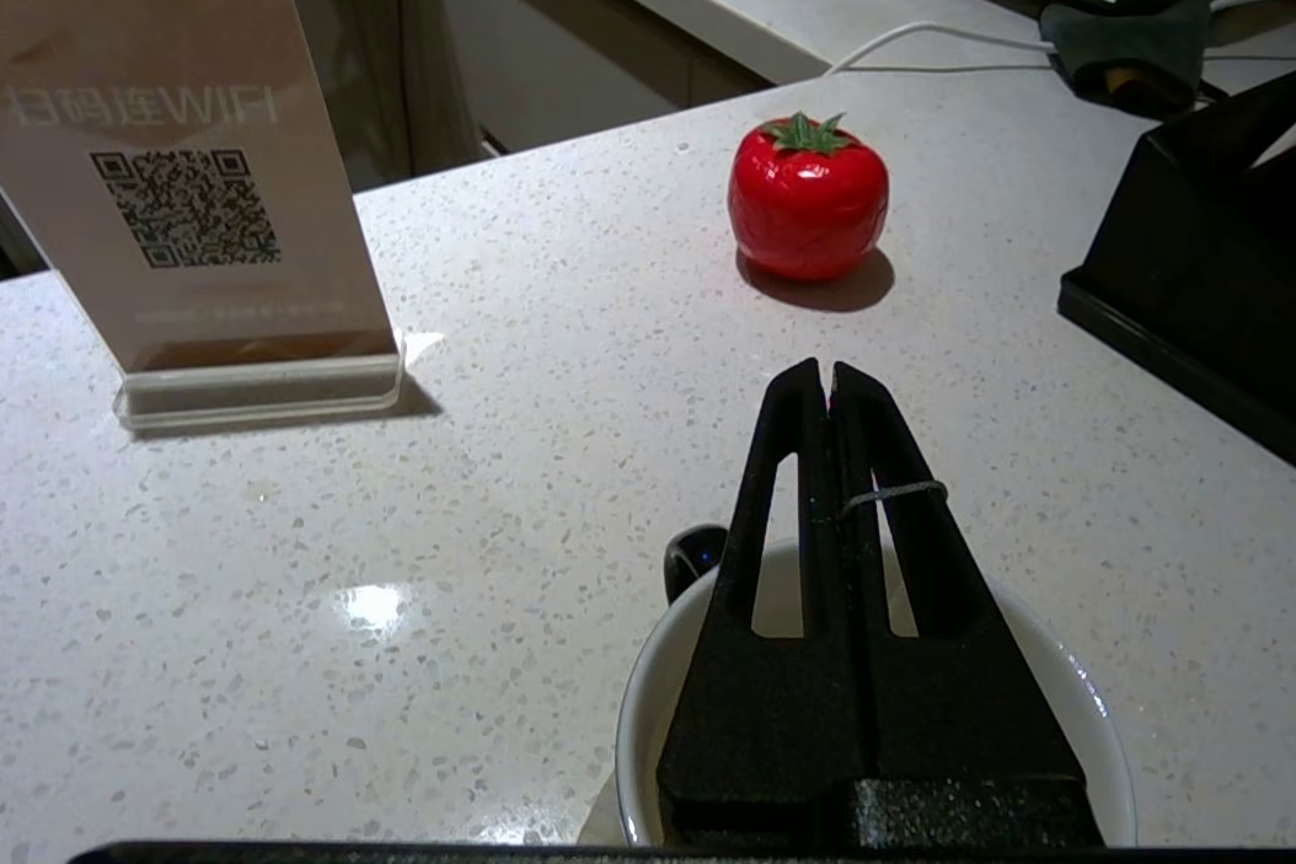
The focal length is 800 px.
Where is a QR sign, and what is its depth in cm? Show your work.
Position in the image: (192, 188)
Endpoints: (33, 239), (337, 146)
Size in pixels = √((337 − 33)² + (239 − 146)²) = 318 px
True size ≈ 10.5 cm
Depth = focal length × true size ÷ size in pixels = 800 × 10.5 ÷ 318 = 26.4 cm
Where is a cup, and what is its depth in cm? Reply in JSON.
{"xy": [640, 704], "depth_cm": 14.2}
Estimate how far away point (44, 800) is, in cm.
20.9
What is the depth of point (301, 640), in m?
0.246
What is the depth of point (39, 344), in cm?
32.1
